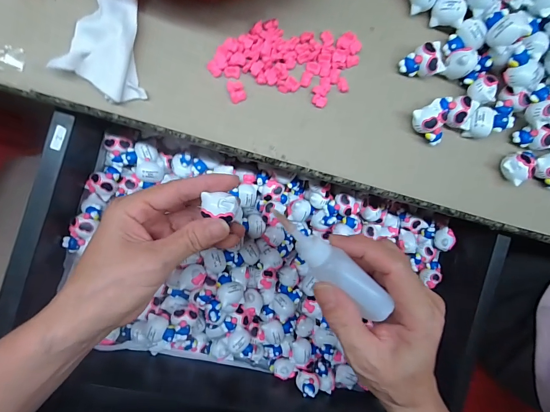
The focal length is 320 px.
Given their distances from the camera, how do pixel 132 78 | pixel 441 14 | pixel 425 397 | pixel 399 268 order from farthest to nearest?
pixel 441 14 → pixel 132 78 → pixel 425 397 → pixel 399 268

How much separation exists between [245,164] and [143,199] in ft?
0.48

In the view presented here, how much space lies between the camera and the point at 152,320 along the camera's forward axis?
1.035 ft

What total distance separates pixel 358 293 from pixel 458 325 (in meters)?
0.24

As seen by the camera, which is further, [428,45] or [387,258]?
[428,45]

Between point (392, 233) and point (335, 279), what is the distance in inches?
8.08

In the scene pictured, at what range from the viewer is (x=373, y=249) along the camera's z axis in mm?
193

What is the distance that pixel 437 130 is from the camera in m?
0.27

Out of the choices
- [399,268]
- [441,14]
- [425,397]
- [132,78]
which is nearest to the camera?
[399,268]

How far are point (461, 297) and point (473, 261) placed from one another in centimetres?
4.3

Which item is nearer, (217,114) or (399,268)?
(399,268)

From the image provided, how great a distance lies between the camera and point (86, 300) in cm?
18.7

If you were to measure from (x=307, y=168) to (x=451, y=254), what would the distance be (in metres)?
0.24

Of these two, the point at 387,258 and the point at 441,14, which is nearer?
the point at 387,258

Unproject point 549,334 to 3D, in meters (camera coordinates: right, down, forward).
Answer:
(0.363, 0.171, 0.422)

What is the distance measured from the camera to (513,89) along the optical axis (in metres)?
0.27

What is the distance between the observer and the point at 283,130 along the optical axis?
0.855 feet

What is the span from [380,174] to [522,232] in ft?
0.52

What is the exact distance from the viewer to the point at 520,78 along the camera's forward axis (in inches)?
10.21

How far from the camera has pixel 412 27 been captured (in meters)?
0.27

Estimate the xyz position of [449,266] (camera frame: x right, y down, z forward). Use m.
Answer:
(0.211, 0.074, 0.386)

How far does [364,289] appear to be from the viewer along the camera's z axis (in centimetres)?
19.0

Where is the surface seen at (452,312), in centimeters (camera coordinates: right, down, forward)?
(20.3, 12.2, 36.4)
